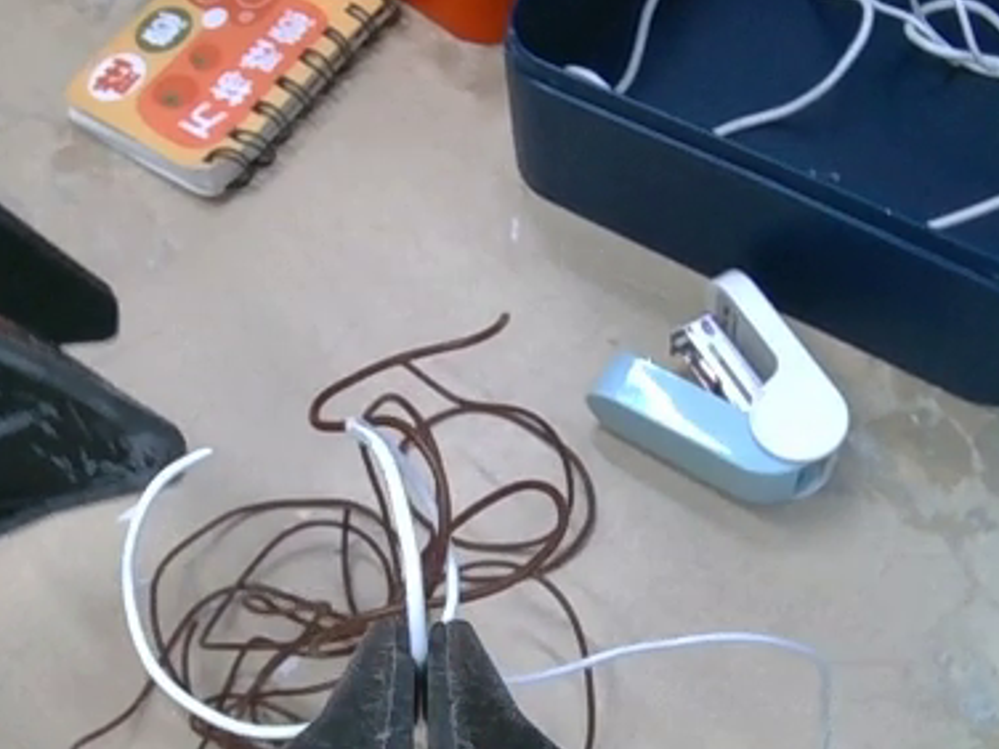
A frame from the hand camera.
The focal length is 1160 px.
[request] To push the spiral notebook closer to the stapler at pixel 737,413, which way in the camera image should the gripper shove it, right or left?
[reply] Right
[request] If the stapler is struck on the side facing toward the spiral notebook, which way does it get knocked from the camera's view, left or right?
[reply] Right
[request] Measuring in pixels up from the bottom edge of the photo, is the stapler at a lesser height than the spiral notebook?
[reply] Yes
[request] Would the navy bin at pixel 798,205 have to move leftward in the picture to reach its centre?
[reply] Yes
